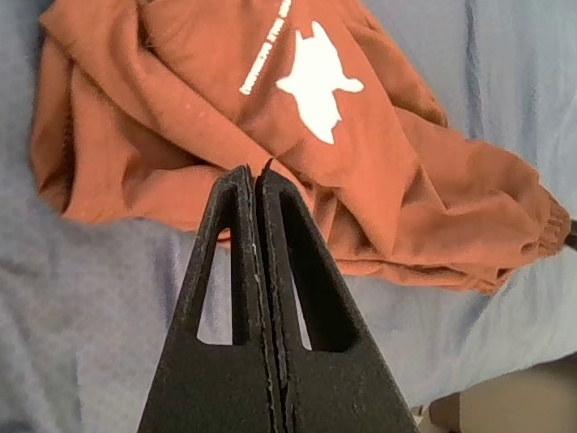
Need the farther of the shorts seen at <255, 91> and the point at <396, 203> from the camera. the point at <396, 203>
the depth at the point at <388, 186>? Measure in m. 0.401 m
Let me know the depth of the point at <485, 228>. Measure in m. 0.450 m
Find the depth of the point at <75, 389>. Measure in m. 0.261 m
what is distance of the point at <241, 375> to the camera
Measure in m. 0.079 m
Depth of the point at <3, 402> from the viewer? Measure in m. 0.232 m
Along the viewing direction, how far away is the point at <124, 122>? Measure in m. 0.255 m
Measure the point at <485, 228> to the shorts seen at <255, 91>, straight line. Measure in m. 0.235 m
